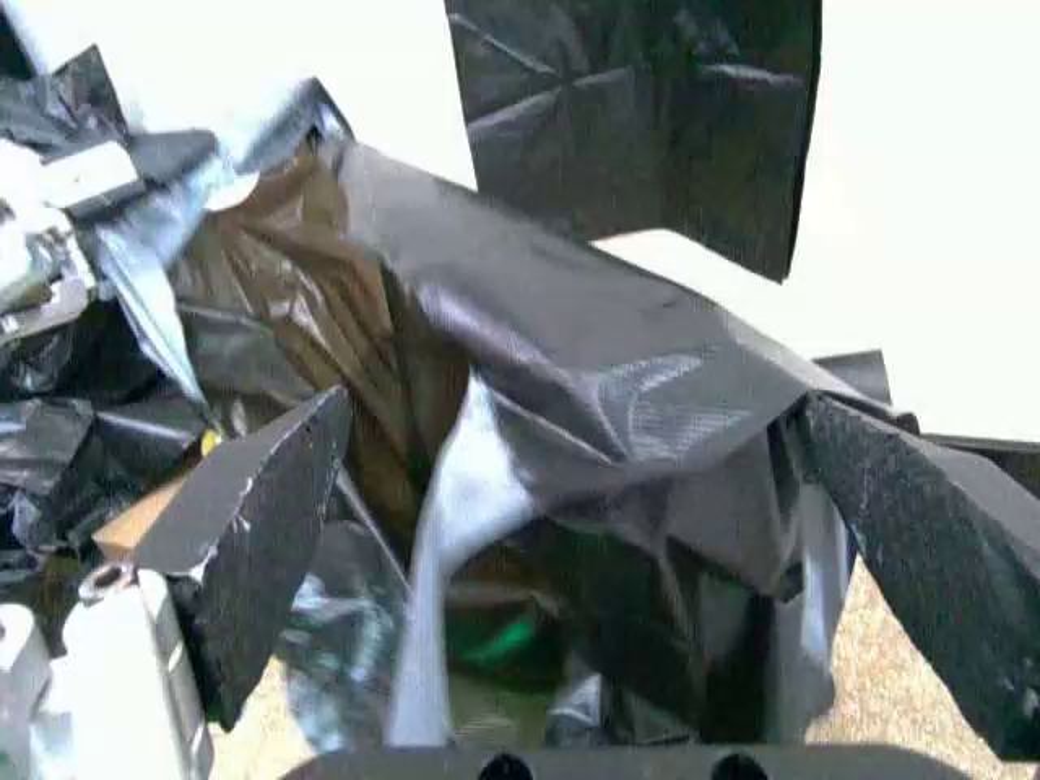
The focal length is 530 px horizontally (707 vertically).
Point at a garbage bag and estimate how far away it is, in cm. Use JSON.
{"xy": [619, 117], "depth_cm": 45.8}
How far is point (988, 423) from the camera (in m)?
0.474
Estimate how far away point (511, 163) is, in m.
0.467
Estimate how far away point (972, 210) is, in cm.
41.0
